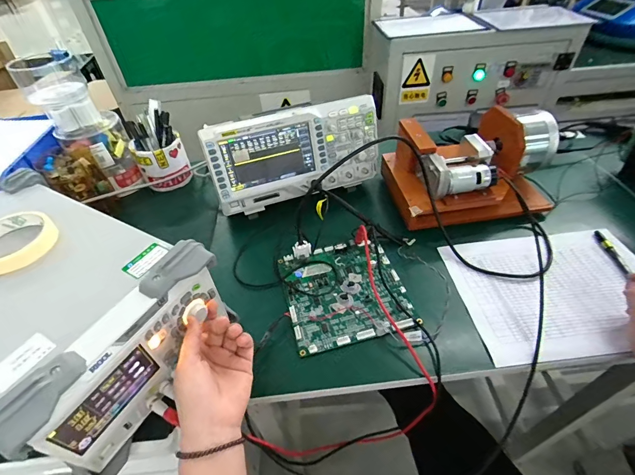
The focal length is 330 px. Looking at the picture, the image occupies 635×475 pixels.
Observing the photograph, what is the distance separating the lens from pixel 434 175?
55.4 cm

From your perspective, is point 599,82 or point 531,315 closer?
point 531,315

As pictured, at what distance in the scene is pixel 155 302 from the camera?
1.157ft

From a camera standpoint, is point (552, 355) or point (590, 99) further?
point (590, 99)

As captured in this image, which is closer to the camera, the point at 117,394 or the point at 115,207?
the point at 117,394

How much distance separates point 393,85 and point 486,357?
0.975m

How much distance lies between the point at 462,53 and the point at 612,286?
939 mm

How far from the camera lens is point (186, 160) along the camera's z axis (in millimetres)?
758

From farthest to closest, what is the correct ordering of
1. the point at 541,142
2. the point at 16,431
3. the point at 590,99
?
the point at 590,99 > the point at 541,142 > the point at 16,431

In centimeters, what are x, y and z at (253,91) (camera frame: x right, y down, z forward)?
(-27.9, -63.2, 144.9)

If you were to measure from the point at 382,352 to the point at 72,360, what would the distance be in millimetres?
345

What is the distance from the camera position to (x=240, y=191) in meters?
0.610

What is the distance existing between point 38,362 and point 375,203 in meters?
0.569

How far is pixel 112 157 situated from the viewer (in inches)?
27.30

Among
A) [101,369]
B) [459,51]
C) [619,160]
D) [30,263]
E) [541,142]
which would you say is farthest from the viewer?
[459,51]

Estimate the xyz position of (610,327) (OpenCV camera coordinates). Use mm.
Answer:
(387, 119, 443)

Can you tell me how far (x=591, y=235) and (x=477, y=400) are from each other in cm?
72.5

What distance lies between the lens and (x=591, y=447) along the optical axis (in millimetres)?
908

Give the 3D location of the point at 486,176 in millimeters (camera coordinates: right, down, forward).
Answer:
(279, -101, 552)

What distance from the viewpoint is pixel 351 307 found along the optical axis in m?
0.500

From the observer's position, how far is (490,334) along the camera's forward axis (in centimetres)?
45.3

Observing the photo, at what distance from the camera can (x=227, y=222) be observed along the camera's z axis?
0.681 m

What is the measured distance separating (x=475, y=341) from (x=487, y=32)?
38.94 inches
